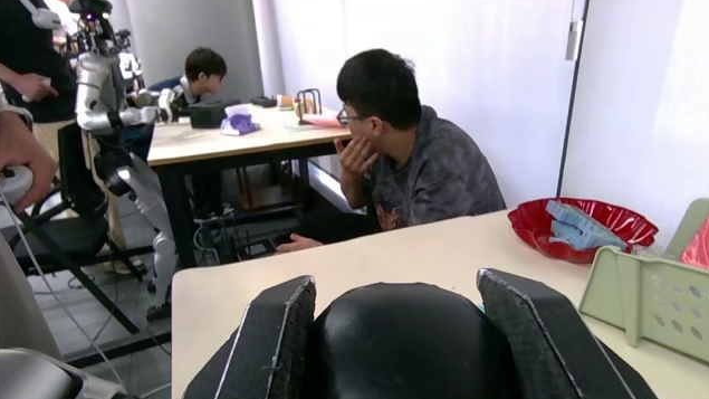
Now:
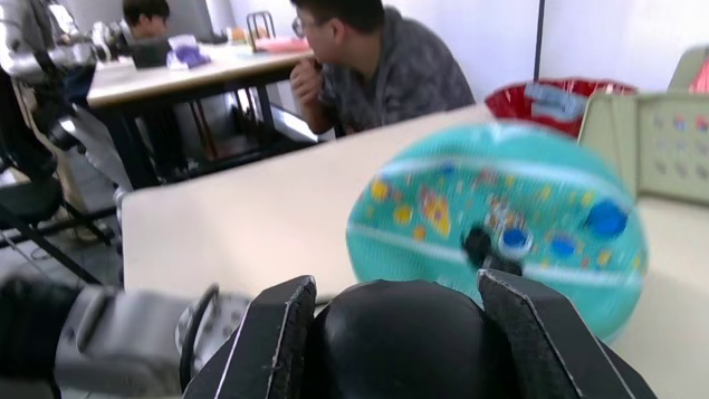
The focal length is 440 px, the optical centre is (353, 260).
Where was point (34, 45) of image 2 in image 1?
[107, 103]
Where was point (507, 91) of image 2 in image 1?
[529, 206]
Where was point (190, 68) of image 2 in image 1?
[241, 135]
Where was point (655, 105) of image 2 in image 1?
[657, 268]
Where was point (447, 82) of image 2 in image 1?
[474, 178]
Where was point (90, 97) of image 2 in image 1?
[150, 158]
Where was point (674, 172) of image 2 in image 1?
[672, 328]
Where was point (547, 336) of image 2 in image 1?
on the gripper
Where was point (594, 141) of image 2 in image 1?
[600, 288]
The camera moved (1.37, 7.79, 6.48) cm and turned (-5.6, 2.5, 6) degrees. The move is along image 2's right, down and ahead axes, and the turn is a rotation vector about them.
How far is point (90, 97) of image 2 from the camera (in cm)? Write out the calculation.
In image 1: (150, 158)
Lens distortion: small
Without the rotation = (150, 158) rotated by (5.6, -2.5, -6) degrees = (108, 133)
Disparity in y = 133 − 97 = 36 px
Pixels from centre = 133 − 260 = -127 px
Depth = (focal length × move down − pixels from centre × move ahead) ÷ disparity = (440 × 7.79 − (-127) × 6.48) ÷ 36 = (3427.6 − (-822.96)) ÷ 36 = 4250.56 ÷ 36 = 118.1 cm
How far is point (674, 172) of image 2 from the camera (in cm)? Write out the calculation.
In image 1: (672, 328)
Lens distortion: small
Without the rotation = (672, 328) rotated by (5.6, -2.5, -6) degrees = (645, 252)
Disparity in y = 252 − 172 = 80 px
Pixels from centre = 252 − 260 = -8 px
Depth = (focal length × move down − pixels from centre × move ahead) ÷ disparity = (440 × 7.79 − (-8) × 6.48) ÷ 80 = (3427.6 − (-51.84)) ÷ 80 = 3479.44 ÷ 80 = 43.5 cm
